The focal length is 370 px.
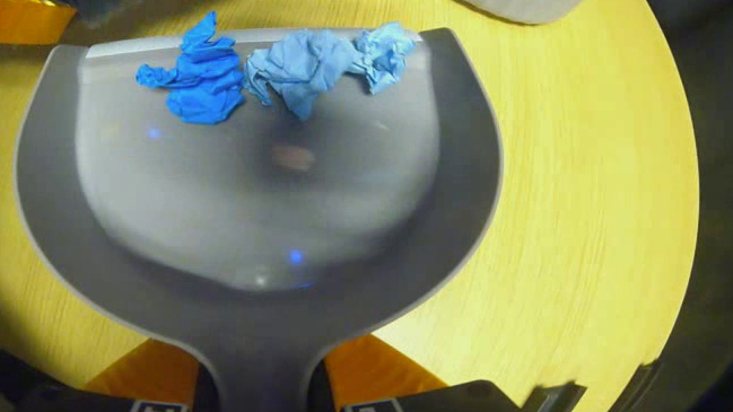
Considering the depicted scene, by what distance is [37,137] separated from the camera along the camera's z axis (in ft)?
0.34

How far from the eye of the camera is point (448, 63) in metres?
0.16

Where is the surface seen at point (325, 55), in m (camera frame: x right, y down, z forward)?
(-0.016, -0.078, 0.153)

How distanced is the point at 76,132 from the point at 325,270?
0.14 m

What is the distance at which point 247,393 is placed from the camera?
0.306 ft

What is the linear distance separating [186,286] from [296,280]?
0.05m

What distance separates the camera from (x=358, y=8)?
0.19m

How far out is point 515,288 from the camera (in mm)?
180

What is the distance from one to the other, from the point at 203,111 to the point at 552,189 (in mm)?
195

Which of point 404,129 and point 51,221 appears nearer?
point 51,221

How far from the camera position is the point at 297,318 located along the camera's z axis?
13.0 centimetres

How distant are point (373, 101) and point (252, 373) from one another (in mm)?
139

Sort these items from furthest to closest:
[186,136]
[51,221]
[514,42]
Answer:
[514,42] > [186,136] > [51,221]

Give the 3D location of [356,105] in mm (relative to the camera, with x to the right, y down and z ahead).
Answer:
(-3, -53, 164)

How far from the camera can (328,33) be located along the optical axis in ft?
0.49

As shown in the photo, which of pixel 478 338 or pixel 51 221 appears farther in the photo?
pixel 478 338

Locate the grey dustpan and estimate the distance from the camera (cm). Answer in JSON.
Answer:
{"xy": [254, 192], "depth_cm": 15.2}

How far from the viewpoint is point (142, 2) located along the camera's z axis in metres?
0.16
